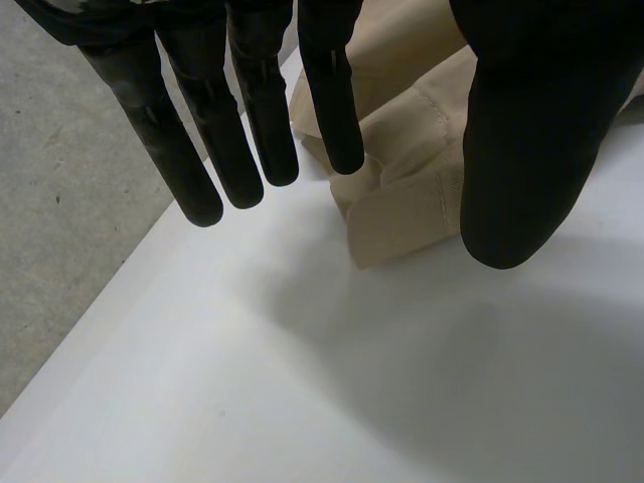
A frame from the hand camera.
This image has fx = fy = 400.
Question: how much further back is the point at (3, 338) compared to the point at (72, 378)
Measure in m. Leave out the unit.
Answer: 0.100

Question: Taking depth into account, what's the distance between the point at (120, 260) and the point at (6, 249) (m)? Leave out the unit.
Answer: 0.113

Question: How far is it from the point at (72, 378) over to the point at (137, 264) (m)? Leave out the unit.
Answer: 0.141

Question: How far does the camera sit from the point at (137, 264) (m)? Leave out the unit.
Answer: 0.439

Question: Depth of the point at (120, 260) from the viewer (m)? Leave out the unit.
Answer: 0.488

Question: Where along the depth axis is the point at (6, 249), counting from the camera (m)? Leave out the unit.
Answer: 0.426

Question: What's the camera depth reading for the point at (45, 78) (m)? Leave out the unit.
Answer: 0.427

Question: Tell me how far into the scene the point at (105, 267) sits, measured from the camera. Measure in m. Leave out the unit.
Answer: 0.480

